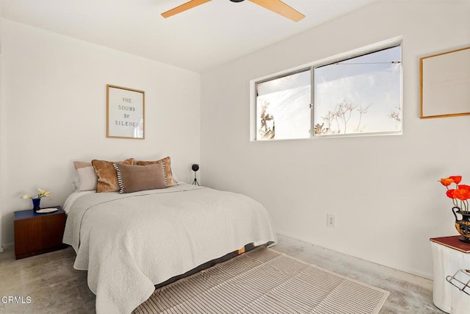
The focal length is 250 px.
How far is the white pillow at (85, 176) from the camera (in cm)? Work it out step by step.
Opposite edges: (85, 161), (85, 191)
Physical size ≈ 34.2 cm
Size in the image = 191 - 161 = 30 px
Distance from the camera = focal length · physical size / size in the image = 250 · 34.2 / 30 = 285.0 cm
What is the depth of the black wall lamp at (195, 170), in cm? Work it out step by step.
Opposite edges: (195, 163), (195, 185)
Physical size ≈ 37.5 cm
Size in the image = 185 - 163 = 22 px
Distance from the camera = focal length · physical size / size in the image = 250 · 37.5 / 22 = 426.1 cm
